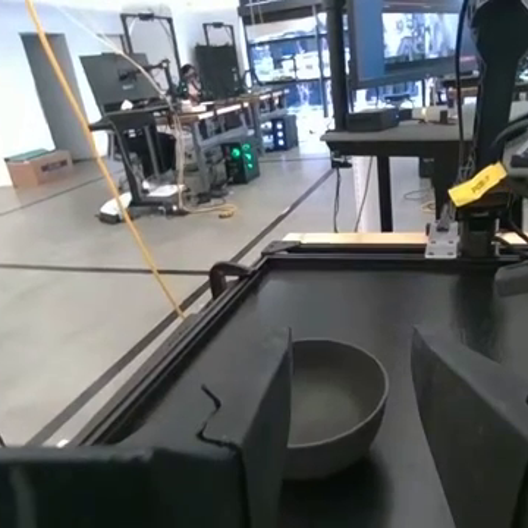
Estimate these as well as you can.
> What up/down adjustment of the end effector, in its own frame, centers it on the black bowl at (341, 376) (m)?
0.204 metres down
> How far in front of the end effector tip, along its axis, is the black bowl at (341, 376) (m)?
0.308 metres
